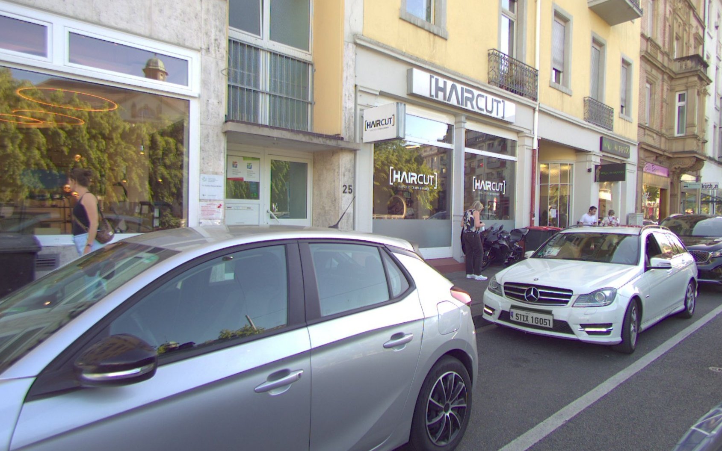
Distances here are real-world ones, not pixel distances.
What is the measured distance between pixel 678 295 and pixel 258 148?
272 inches

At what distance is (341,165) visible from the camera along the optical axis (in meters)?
7.70

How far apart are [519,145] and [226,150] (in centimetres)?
877

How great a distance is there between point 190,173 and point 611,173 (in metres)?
14.4

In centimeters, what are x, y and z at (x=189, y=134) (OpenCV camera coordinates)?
(-239, -122, 589)

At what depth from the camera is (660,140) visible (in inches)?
780

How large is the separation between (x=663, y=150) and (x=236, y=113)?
2091 cm

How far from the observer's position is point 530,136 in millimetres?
12023

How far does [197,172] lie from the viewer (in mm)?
6054

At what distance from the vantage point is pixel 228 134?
6.66 meters

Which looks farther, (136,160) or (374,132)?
(136,160)

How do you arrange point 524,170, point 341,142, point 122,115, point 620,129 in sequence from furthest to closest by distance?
1. point 620,129
2. point 524,170
3. point 122,115
4. point 341,142

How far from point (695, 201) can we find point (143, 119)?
2969 cm

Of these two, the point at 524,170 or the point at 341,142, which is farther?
the point at 524,170

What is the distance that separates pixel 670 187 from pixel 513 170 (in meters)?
14.1

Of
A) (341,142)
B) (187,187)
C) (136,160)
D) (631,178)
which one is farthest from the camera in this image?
(631,178)

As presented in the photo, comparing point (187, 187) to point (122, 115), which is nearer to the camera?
point (187, 187)

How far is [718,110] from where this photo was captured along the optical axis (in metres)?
27.6

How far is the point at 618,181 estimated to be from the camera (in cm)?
1770

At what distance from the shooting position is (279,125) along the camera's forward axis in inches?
305

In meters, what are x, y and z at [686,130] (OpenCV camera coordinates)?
(16.09, -4.56, 20.83)

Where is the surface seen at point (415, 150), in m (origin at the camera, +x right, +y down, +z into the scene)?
(2.06, -2.74, 15.98)

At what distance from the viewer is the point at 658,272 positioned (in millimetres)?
5492
